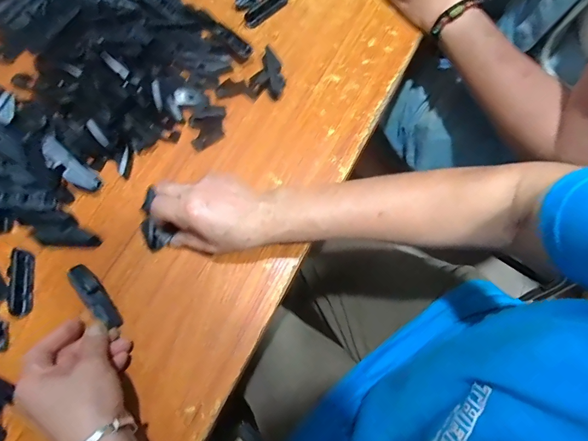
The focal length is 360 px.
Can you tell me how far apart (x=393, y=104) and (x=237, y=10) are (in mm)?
268

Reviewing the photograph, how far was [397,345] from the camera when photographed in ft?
1.53

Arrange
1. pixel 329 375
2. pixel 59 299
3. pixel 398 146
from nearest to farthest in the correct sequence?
pixel 59 299 → pixel 329 375 → pixel 398 146

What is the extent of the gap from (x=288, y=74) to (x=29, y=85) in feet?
1.13

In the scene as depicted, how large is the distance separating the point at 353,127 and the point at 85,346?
1.223 feet

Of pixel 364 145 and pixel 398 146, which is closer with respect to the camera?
pixel 364 145

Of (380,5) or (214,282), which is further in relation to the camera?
(380,5)

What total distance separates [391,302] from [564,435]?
0.32m

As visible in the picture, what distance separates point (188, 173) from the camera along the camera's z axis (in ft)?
1.41

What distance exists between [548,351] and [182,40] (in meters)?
0.50

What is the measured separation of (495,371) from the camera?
243 mm

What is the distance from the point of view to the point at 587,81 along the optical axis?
0.32 meters

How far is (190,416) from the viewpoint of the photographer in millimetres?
350

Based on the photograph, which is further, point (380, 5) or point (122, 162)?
point (380, 5)

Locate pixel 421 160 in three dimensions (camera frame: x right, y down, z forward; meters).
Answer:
(0.198, -0.093, 0.559)

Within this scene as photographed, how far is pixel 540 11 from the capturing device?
0.41m

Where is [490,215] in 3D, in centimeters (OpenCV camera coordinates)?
(15.9, -0.4, 29.2)

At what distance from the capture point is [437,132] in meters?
0.52

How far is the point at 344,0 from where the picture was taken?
0.50 meters

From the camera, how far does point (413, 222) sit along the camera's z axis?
0.32 m

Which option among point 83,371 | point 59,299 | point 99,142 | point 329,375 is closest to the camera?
point 83,371

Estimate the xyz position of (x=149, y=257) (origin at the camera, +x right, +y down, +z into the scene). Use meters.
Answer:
(-0.160, 0.042, 0.401)

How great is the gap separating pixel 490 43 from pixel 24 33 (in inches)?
22.92
